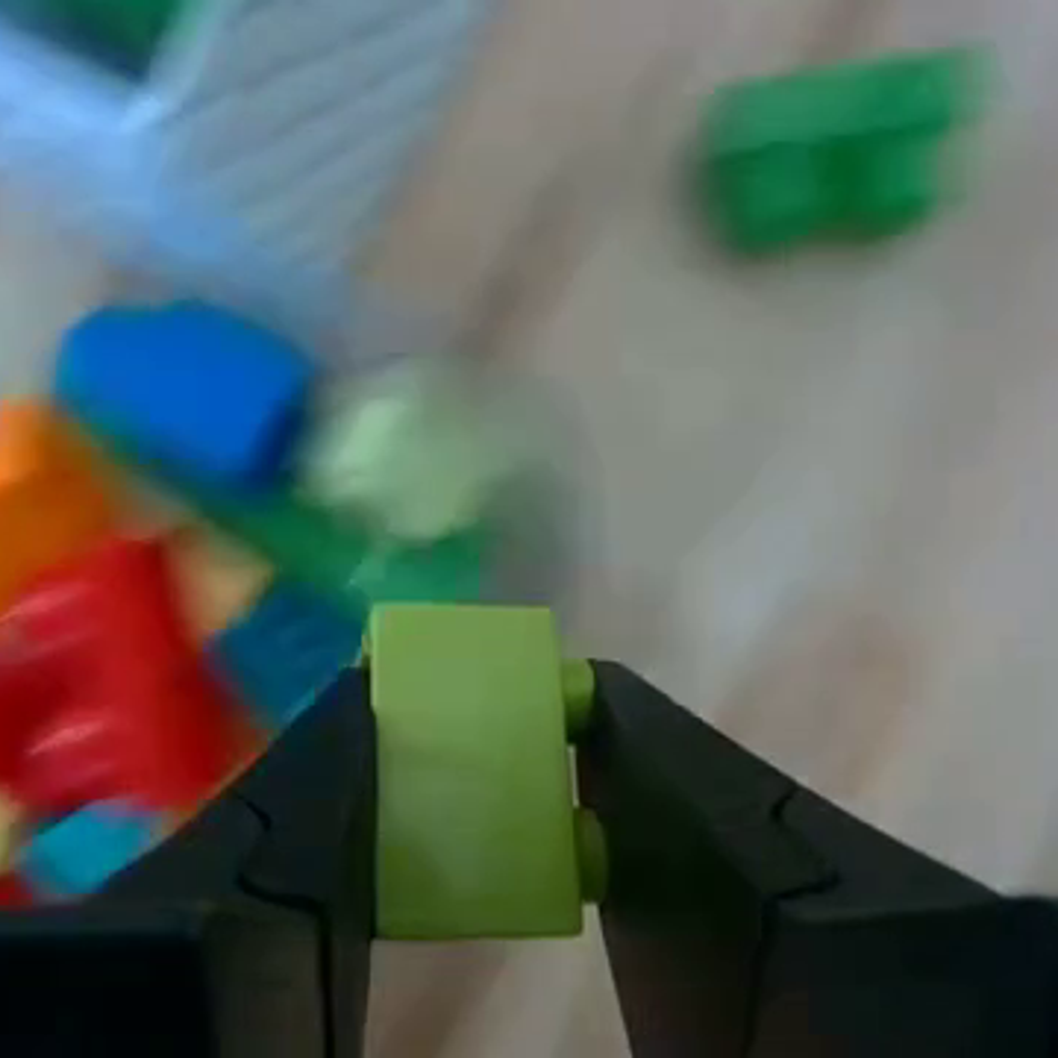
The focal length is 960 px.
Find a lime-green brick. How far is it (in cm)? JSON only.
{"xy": [480, 865], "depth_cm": 8.8}
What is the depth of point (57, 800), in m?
0.23
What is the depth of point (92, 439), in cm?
22.0
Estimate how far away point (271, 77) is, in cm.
19.6
